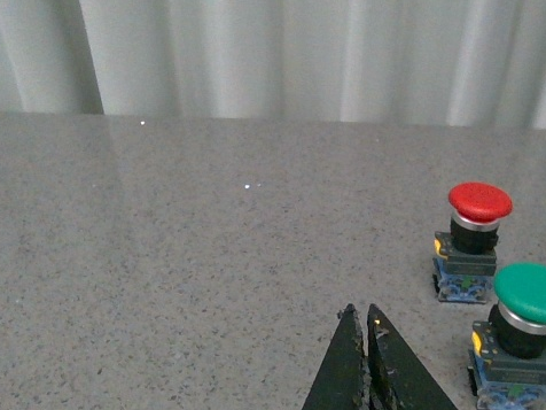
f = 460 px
Operator: Would swinging the camera left bring the green button seen at column 537, row 292 closer to the middle of the image?
Robot: No.
Operator: If a crop mistakenly cut the green button seen at column 537, row 292 out of the photo, which half was removed, right or left?
Robot: Right.
